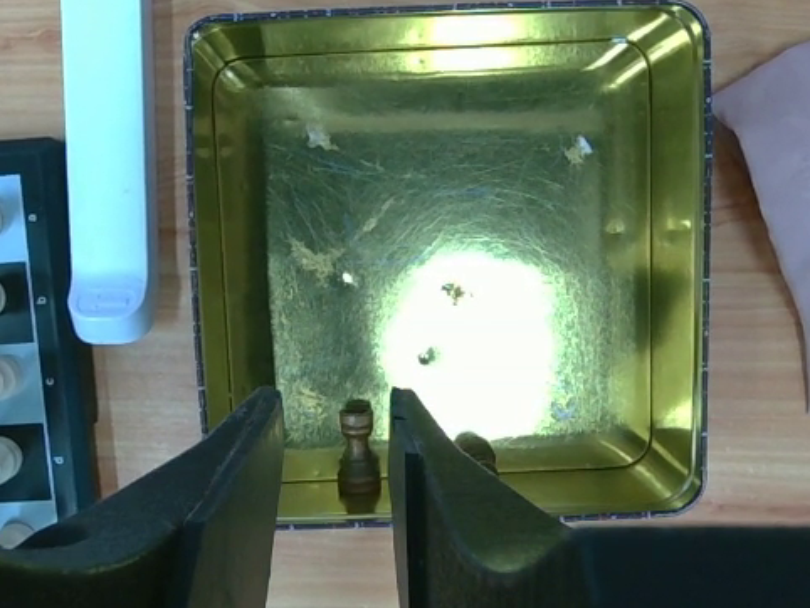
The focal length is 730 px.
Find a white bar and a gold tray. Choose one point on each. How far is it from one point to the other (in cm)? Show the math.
White bar: pixel (105, 244), depth ≈ 26.9 cm
Gold tray: pixel (451, 155), depth ≈ 28.0 cm
Gap across the image ≈ 13.5 cm
Depth gap = 28.0 − 26.9 = 1.1 cm
Straight-line distance = √(gap across the image² + depth gap²) = √(13.5² + 1.1²) = 13.5 cm
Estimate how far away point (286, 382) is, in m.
0.291
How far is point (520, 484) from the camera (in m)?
0.282
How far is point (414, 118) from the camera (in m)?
0.279
